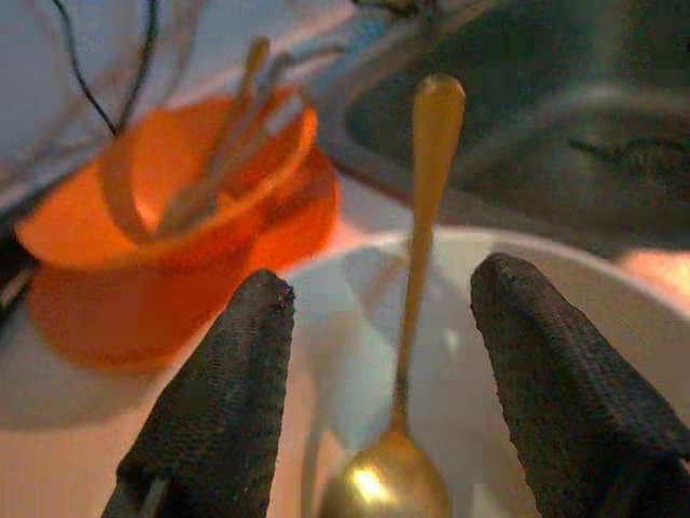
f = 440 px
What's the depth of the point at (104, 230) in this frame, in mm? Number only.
287
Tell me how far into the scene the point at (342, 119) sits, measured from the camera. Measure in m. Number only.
0.401
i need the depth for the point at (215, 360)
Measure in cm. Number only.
6.8
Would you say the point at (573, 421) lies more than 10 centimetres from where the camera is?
no
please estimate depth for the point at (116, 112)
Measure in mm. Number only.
382
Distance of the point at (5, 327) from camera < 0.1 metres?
no
